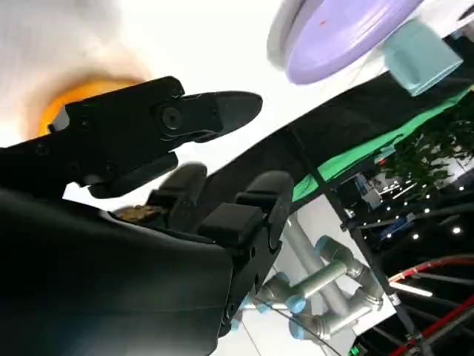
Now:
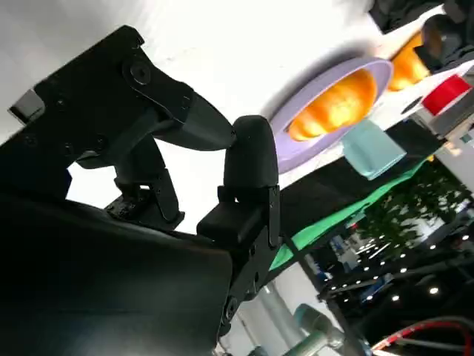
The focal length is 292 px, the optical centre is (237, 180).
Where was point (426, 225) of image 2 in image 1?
[458, 165]
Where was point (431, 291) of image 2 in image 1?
[454, 230]
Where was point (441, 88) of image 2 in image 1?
out of view
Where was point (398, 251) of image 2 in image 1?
[424, 192]
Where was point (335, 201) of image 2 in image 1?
[366, 130]
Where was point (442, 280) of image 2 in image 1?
[467, 220]
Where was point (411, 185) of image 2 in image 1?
[447, 121]
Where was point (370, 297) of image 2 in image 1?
[390, 235]
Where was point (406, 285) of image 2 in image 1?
[428, 225]
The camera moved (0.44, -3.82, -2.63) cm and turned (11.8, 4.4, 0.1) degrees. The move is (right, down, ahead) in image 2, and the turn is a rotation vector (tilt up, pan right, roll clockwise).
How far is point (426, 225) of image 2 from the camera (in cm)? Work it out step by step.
Same point in image 1: (458, 165)
Lens distortion: small
With the camera's turn undone = (458, 165) rotated by (-11.8, -4.4, -0.1) degrees = (427, 224)
Shift in x = 427 − 426 = 1 px, too small to triangulate
Depth ≈ 447.3 cm
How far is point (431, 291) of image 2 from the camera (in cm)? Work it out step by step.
Same point in image 1: (454, 230)
Lens distortion: small
With the camera's turn undone = (454, 230) rotated by (-11.8, -4.4, -0.1) degrees = (432, 290)
Shift in x = 432 − 431 = 1 px, too small to triangulate
Depth ≈ 451.1 cm
